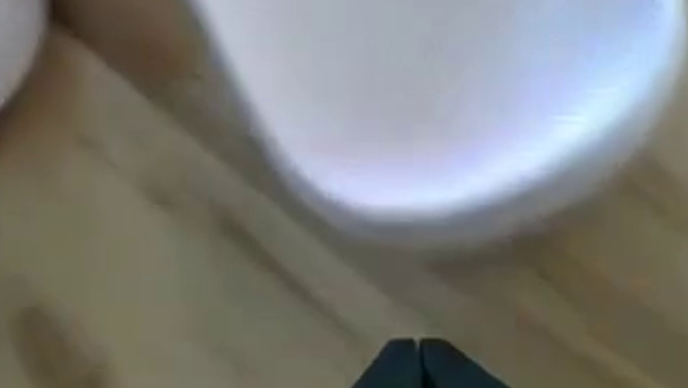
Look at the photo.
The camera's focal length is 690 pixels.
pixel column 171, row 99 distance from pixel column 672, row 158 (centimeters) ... 11.1
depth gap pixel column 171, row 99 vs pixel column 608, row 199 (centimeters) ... 3.3
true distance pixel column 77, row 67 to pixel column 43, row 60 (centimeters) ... 1.1
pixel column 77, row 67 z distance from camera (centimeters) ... 17.8
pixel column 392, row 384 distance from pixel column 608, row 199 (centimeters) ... 7.1
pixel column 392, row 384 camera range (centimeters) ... 8.5
